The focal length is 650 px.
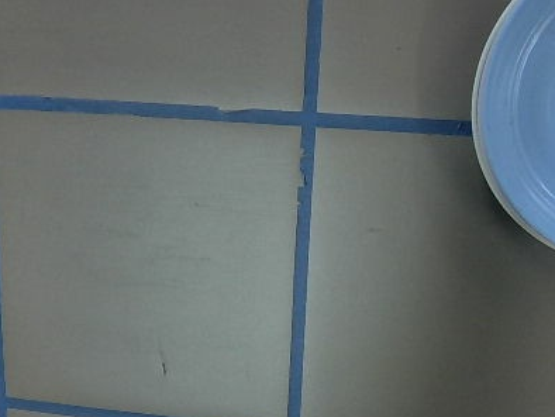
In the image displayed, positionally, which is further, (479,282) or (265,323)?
(265,323)

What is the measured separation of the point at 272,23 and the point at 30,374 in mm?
333

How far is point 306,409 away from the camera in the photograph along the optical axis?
1.599 ft

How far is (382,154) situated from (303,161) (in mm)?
55

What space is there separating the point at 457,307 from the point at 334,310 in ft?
0.29

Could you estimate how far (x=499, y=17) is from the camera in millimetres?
419

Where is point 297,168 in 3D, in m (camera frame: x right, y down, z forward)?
(0.014, -0.028, 0.459)

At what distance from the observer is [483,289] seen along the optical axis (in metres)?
0.45

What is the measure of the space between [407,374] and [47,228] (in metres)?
0.29

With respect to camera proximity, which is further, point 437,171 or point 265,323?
point 265,323

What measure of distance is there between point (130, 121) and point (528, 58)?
27.3 cm

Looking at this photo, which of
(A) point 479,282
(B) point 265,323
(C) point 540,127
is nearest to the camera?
(C) point 540,127

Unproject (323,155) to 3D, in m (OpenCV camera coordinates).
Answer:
(0.032, -0.036, 0.455)

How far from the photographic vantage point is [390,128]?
443 millimetres

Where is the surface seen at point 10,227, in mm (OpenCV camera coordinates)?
(-203, 15, 510)

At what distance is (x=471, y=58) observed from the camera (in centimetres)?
42.6

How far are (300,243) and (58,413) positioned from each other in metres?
0.25

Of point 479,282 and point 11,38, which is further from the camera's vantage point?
point 11,38

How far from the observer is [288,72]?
451 mm

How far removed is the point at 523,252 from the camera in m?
0.44

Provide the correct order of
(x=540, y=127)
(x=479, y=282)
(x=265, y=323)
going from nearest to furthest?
(x=540, y=127), (x=479, y=282), (x=265, y=323)

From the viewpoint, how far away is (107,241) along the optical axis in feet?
1.63

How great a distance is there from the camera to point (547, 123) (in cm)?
41.5
